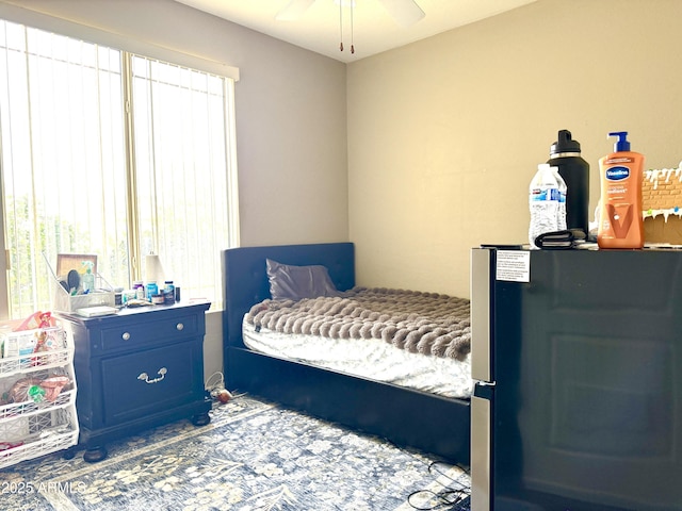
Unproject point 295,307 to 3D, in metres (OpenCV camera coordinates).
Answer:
(-0.30, 0.35, 3.26)

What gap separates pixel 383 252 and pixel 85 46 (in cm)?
256

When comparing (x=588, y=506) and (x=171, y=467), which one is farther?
(x=171, y=467)

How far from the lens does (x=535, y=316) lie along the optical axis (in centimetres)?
111

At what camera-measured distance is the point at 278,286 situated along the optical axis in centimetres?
346

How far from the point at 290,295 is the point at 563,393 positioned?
254 centimetres

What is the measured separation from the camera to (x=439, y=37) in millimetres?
3645

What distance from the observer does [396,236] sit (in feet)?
13.2

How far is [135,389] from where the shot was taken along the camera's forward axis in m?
2.51

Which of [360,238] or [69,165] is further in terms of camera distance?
[360,238]

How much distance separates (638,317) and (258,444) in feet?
6.54

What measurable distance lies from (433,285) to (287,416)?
62.7 inches

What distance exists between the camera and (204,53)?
10.6 ft

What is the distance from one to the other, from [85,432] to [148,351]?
0.47 meters

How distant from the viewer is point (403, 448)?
7.87ft

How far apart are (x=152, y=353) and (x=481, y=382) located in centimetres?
195

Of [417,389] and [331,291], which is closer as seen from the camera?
[417,389]

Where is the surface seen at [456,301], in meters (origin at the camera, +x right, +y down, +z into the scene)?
(0.81, 0.33, 3.41)

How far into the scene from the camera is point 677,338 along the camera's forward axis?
0.94 m

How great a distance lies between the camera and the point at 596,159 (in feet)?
9.73

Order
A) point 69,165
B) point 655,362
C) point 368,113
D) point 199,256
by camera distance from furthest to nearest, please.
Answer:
1. point 368,113
2. point 199,256
3. point 69,165
4. point 655,362

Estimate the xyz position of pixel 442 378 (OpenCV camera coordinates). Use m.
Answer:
(0.47, 0.57, 2.23)

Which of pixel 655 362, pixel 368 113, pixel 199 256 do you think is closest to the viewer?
pixel 655 362
